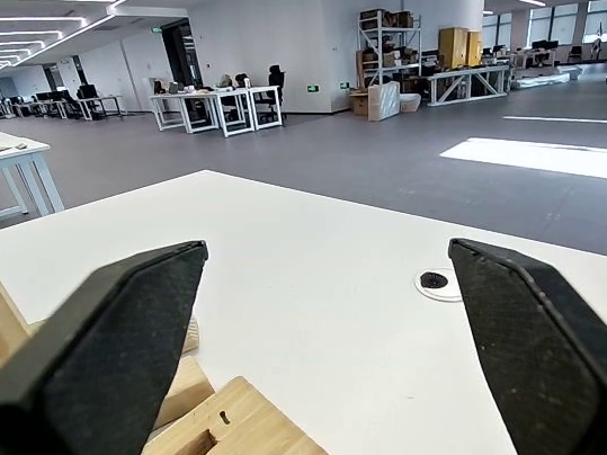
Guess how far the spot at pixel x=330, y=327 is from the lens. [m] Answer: approx. 0.300m
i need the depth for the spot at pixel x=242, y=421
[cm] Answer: approx. 19.9cm
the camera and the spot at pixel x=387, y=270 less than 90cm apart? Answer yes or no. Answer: yes
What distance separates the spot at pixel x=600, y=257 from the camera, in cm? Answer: approx. 33.4cm
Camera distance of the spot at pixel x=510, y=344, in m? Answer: approx. 0.068m
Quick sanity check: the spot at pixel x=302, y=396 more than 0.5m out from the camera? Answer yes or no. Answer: no
